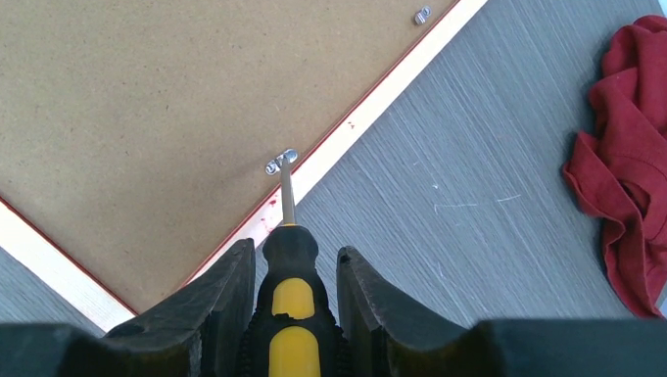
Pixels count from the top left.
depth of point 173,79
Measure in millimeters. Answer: Its depth is about 244 mm.
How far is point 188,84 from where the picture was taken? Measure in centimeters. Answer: Somewhere near 24.8 cm.
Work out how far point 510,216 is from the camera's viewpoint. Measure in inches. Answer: Approximately 14.9 in.
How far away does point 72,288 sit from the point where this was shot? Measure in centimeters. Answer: Estimated at 20.7 cm.
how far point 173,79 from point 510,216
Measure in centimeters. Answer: Around 29.5 cm, point to point.
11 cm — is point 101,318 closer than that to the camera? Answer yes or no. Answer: No
